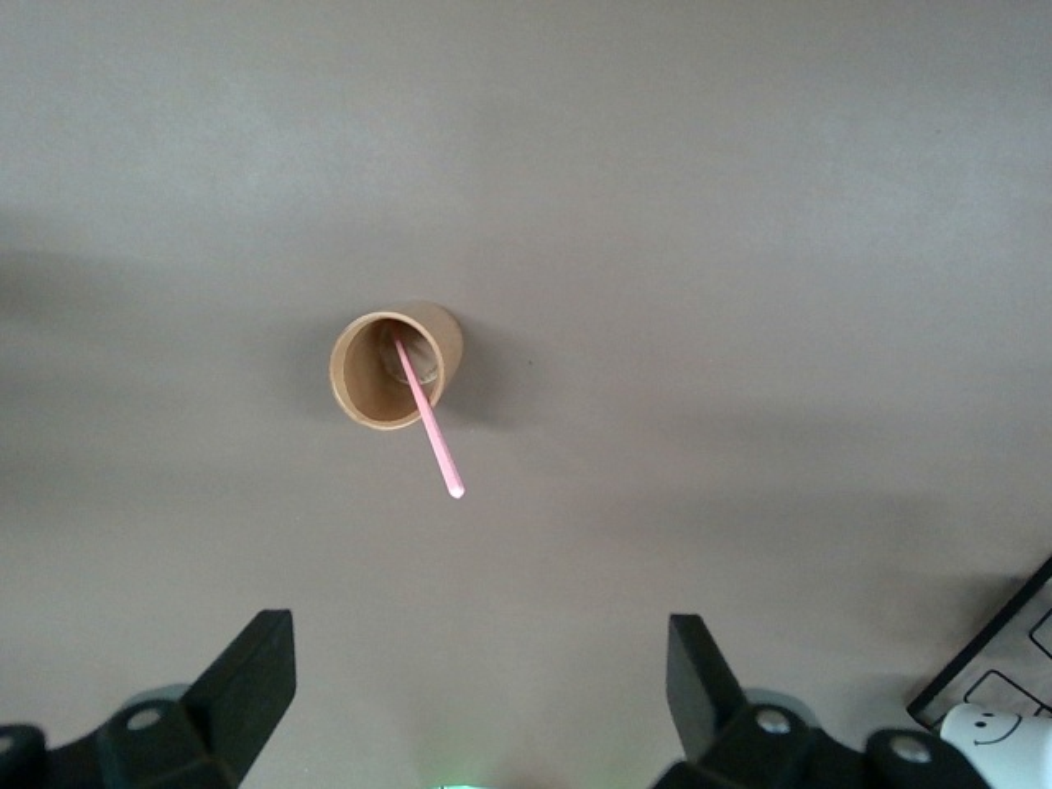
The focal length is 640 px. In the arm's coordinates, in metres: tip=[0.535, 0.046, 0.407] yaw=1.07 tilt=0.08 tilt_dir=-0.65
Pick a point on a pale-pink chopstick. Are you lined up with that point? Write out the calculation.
Pale-pink chopstick: at (429, 426)
Going straight down, the gripper lands at: (518, 377)
Error right in the image ≈ -0.056 m
Error up in the image ≈ -0.008 m
Image right, in the arm's axes = (cos(yaw), sin(yaw)) = (cos(1.07), sin(1.07)) = (0.480, 0.877)
Image up, in the arm's axes = (-sin(yaw), cos(yaw)) = (-0.877, 0.480)
Move = error right · image right + error up · image up = -0.056 · (0.480, 0.877) + (-0.008) · (-0.877, 0.480) = (-0.020, -0.053) m
New position = tip + move = (0.535, 0.046) + (-0.020, -0.053) = (0.515, -0.007) m
Distance to move = √((-0.020)² + (-0.053)²) = 0.057 m
Lined up (within 0.02 m)? 0.057 ≥ 0.02, so no
